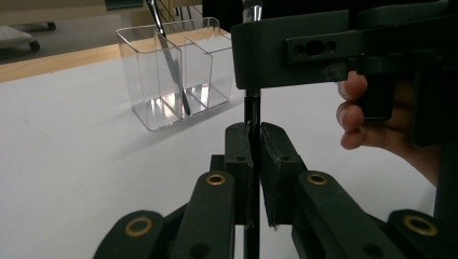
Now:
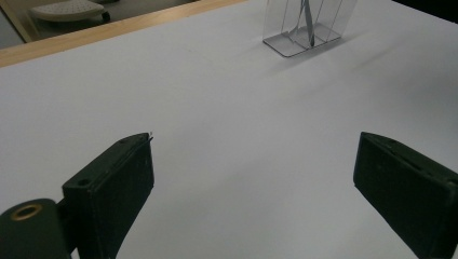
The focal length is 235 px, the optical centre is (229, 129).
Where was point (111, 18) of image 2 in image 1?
[41, 49]
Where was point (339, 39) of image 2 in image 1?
[226, 103]
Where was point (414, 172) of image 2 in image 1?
on the gripper
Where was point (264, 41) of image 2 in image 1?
[132, 108]
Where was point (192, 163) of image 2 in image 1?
out of view
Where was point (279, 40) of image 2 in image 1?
[141, 110]
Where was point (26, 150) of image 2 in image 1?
out of view
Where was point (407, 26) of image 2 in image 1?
[302, 88]
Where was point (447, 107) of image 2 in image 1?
hidden
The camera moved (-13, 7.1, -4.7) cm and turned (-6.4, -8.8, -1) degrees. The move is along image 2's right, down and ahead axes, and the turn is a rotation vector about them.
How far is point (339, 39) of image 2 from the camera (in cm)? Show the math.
In image 1: (226, 103)
Lens distortion: small
With the camera's turn undone = (226, 103) rotated by (6.4, 8.8, 1) degrees = (263, 76)
Shift in x = 263 - 339 = -76 px
Pixels from centre = 263 - 229 = 34 px
Depth = (focal length * move right - pixels from centre * move ahead) / shift = (235 * (-13) - 34 * (-4.7)) / (-76) = (-3055 - (-159.8)) / (-76) = -2895.2 / (-76) = 38.1 cm
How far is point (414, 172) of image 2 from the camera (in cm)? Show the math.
In image 1: it moves with the camera, so can't triangulate
Depth ≈ 6.8 cm
